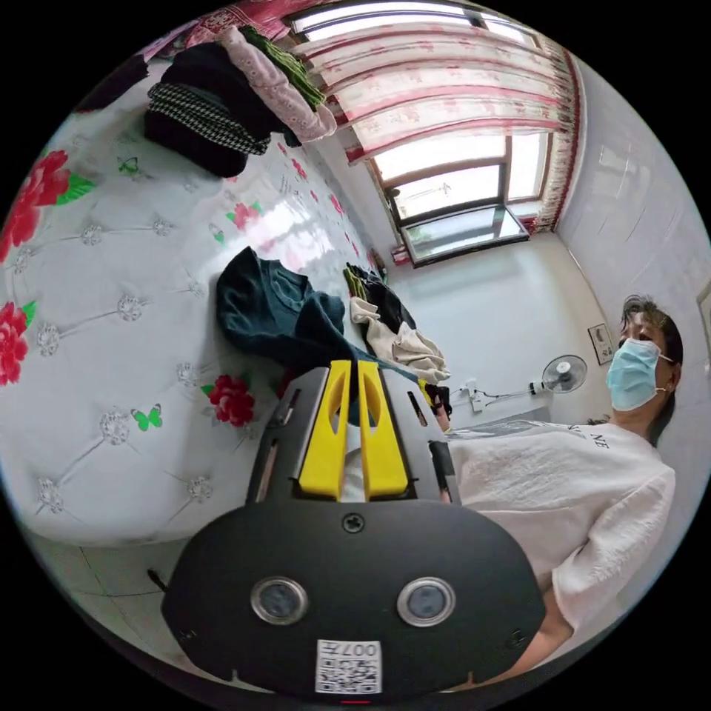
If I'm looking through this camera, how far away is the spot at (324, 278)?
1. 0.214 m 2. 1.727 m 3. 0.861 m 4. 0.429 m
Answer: 3. 0.861 m
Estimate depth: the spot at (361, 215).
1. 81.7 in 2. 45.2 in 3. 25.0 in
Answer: 1. 81.7 in
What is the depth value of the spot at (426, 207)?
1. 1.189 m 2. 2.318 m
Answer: 2. 2.318 m
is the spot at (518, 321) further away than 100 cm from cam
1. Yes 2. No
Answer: 1. Yes
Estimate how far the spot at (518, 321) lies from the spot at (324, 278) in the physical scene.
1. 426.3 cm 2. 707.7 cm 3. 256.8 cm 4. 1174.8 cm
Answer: 3. 256.8 cm
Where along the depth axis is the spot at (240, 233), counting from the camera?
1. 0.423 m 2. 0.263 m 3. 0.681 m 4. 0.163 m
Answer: 1. 0.423 m
